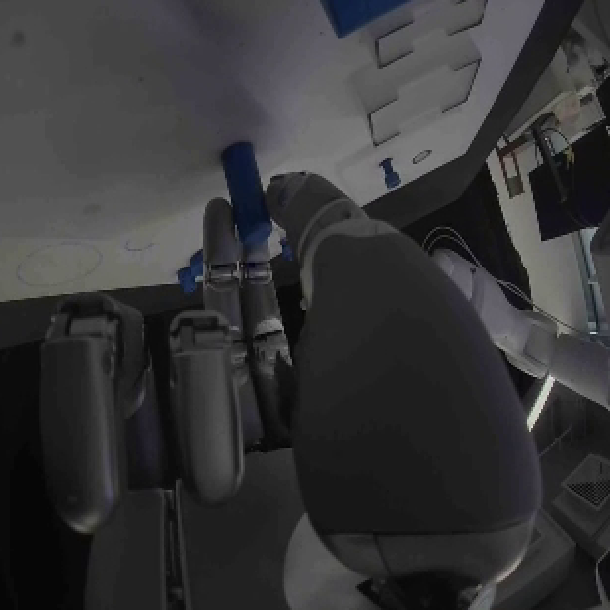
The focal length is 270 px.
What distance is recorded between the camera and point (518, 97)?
185 mm

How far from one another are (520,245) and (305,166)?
3.05 metres

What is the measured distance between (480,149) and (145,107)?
0.40 meters

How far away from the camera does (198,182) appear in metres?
0.14

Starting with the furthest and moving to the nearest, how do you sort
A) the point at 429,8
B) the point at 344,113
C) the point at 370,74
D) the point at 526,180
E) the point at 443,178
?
the point at 526,180
the point at 443,178
the point at 344,113
the point at 370,74
the point at 429,8

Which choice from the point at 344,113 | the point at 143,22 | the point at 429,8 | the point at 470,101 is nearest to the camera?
the point at 143,22

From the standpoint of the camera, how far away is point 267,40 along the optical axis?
7.9 centimetres

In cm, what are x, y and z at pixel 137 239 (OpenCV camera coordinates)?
(-11.5, -3.5, 15.8)

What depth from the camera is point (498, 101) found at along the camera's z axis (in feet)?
0.59

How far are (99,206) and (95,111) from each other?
0.05 m

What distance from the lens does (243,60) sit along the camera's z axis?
0.08 meters

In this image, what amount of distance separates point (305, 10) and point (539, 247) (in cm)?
310.4

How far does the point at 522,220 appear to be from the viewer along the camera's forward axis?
82.77 inches

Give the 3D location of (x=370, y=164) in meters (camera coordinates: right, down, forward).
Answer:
(0.057, -0.097, 0.213)

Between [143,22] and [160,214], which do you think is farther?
[160,214]

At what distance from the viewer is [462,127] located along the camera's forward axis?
21.2cm

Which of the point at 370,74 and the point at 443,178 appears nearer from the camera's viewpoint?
the point at 370,74

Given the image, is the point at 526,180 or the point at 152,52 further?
the point at 526,180

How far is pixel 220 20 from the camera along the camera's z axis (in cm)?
6.4

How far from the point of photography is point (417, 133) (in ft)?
0.61

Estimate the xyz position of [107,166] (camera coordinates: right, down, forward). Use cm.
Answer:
(-8.4, -4.6, 8.9)

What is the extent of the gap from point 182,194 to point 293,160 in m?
0.07

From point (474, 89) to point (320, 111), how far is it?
0.13m
